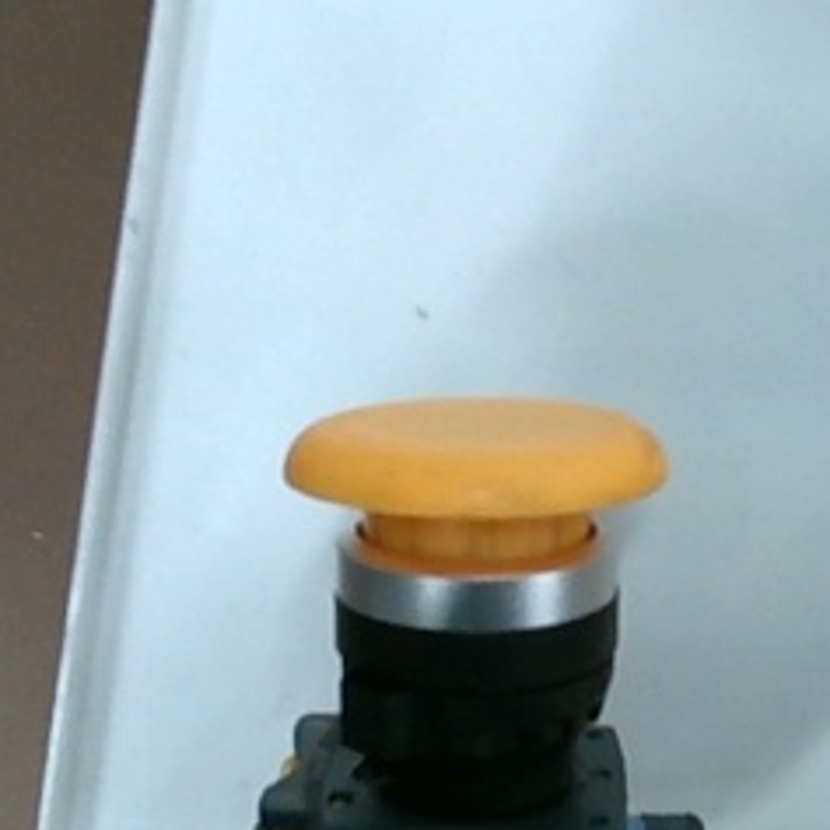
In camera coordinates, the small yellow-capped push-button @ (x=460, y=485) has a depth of 13.1 centimetres.
